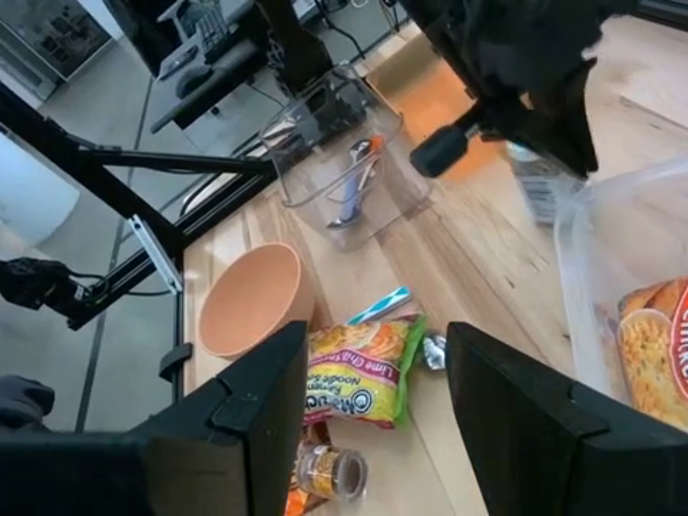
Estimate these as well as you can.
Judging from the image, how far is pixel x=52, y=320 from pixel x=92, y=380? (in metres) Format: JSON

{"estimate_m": 0.99}

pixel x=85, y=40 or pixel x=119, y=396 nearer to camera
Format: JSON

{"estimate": "pixel x=119, y=396"}

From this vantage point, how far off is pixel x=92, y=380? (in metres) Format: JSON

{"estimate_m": 2.34}

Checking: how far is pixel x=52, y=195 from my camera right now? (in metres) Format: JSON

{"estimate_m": 3.73}

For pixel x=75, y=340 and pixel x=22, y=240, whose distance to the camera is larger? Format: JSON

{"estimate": "pixel x=22, y=240"}

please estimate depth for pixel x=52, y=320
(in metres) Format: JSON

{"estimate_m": 3.05}

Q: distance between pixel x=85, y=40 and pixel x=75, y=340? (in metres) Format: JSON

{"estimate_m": 3.85}

